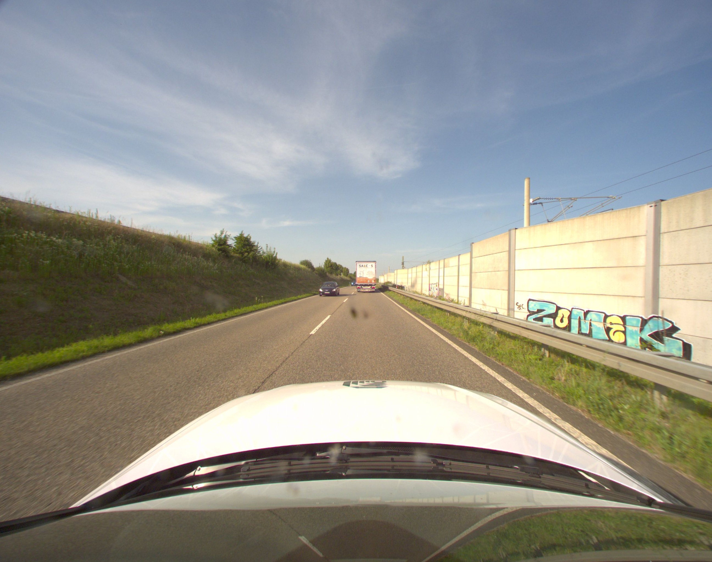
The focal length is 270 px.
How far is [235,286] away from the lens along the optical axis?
20.3 meters

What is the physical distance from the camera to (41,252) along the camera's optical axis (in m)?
9.90

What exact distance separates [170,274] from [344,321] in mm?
11511

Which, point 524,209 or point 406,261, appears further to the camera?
point 406,261

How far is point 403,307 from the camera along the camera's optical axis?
593 inches

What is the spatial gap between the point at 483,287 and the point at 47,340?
60.8ft

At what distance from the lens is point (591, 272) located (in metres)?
10.2

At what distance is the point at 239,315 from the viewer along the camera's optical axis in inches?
459

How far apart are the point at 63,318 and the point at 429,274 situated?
35.6 metres

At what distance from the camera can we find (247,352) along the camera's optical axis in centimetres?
555

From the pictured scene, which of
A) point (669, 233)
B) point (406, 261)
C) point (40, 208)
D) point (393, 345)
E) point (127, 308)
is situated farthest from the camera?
point (406, 261)

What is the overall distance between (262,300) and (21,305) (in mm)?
11451

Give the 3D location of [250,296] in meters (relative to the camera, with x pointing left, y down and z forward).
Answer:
(8.49, 1.28, 20.43)

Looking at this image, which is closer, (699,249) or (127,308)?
(699,249)

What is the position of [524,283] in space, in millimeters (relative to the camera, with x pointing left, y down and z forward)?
(-7812, 216, 12713)

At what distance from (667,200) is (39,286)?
20.0m

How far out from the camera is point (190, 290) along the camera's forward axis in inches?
588

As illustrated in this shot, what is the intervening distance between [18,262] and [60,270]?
0.99 metres

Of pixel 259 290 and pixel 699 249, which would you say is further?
pixel 259 290

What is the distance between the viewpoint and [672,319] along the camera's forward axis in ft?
26.2

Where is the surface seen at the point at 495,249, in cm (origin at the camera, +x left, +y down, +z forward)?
(-762, -167, 1513)

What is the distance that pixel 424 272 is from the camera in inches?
1652

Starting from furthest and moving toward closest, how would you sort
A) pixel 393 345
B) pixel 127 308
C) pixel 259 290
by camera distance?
1. pixel 259 290
2. pixel 127 308
3. pixel 393 345
